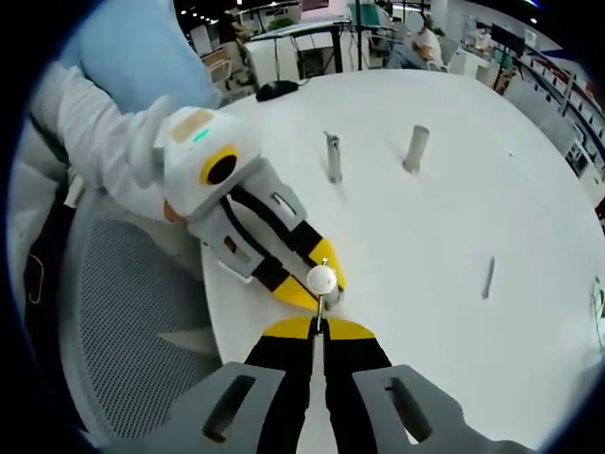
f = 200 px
(1) Identify the one closer to the camera: the spot at 241,90 or the spot at 403,162.
Solution: The spot at 403,162
(2) How far does the camera sit from the held cotter pin at 321,305 in mm?
Solution: 121 mm
(3) Tell me the distance between the camera and the spot at 438,118. In mm, please.
Solution: 304 mm
(4) Is the spot at 329,273 in excess of 200 mm from the lens? (Y/N)
Solution: N
(5) What's the z-distance of the spot at 297,190 from the camera in mm?
Solution: 245 mm
(6) i need the depth for the spot at 329,131
In mm, please.
Solution: 300 mm
